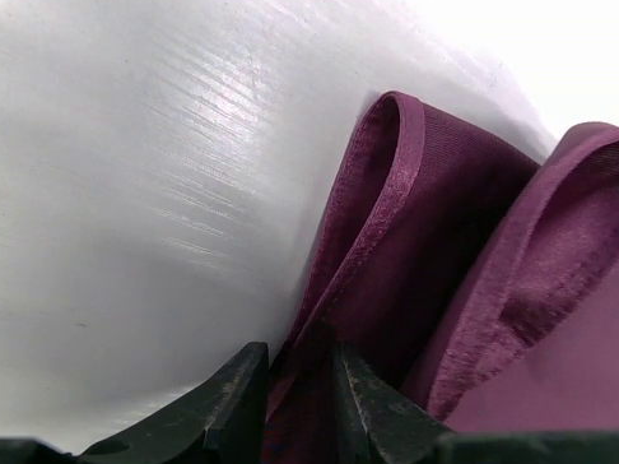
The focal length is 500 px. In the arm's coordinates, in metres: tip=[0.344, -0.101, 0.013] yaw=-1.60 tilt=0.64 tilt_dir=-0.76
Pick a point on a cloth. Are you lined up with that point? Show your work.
Cloth: pixel (451, 233)
Where the gripper would land if lowered straight down: (298, 349)
Error right in the picture ≈ 0.051 m
Error up in the picture ≈ 0.029 m
Picture right, in the arm's axes = (cos(yaw), sin(yaw)) = (cos(-1.60), sin(-1.60)) = (-0.029, -1.000)
Picture up, in the arm's axes = (-sin(yaw), cos(yaw)) = (1.000, -0.029)
Move = error right × picture right + error up × picture up = 0.051 × (-0.029, -1.000) + 0.029 × (1.000, -0.029) = (0.028, -0.052) m
Goal = tip + move = (0.344, -0.101) + (0.028, -0.052) = (0.372, -0.153) m
Distance to move = √(0.028² + (-0.052)²) = 0.059 m
Lined up (within 0.02 m)? 0.059 ≥ 0.02, so no
